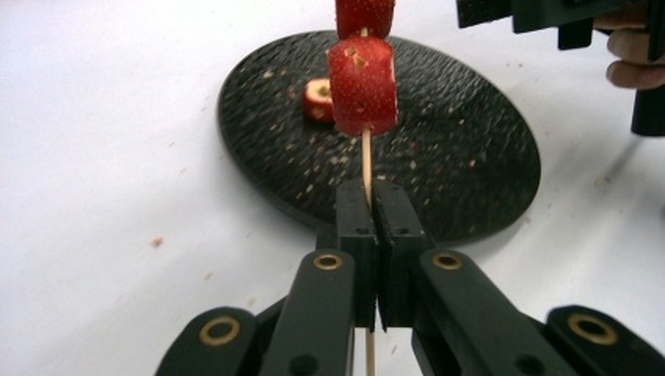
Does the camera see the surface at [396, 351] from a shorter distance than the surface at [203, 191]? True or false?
true
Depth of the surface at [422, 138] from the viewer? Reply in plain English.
The surface at [422, 138] has a depth from the camera of 232 millimetres.
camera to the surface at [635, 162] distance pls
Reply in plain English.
The surface at [635, 162] sits 265 millimetres from the camera.
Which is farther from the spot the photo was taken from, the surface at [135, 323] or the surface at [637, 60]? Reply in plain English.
Of the surface at [135, 323] and the surface at [637, 60], the more distant from the viewpoint is the surface at [637, 60].
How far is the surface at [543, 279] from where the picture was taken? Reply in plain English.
The scene depth at the surface at [543, 279] is 184 millimetres.
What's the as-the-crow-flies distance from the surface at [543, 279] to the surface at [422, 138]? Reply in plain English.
The Euclidean distance from the surface at [543, 279] to the surface at [422, 138] measures 110 millimetres.
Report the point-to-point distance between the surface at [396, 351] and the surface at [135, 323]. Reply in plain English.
Between the surface at [396, 351] and the surface at [135, 323], the distance is 112 millimetres.
